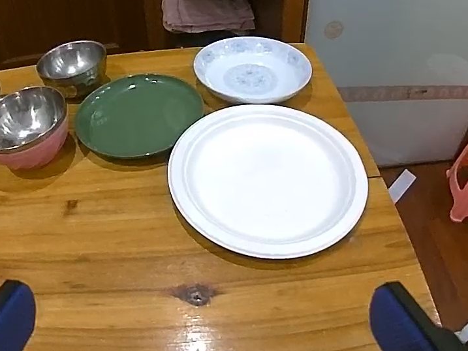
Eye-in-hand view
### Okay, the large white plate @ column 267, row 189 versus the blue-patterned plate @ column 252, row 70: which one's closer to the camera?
The large white plate sits closer.

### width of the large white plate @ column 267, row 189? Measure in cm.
23.0 centimetres or so.

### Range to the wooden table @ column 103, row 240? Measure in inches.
Approximately 16.3 inches.

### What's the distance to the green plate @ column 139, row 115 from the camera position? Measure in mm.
Depth: 544 millimetres.

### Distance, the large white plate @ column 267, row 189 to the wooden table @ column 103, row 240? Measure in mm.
Just about 193 millimetres.

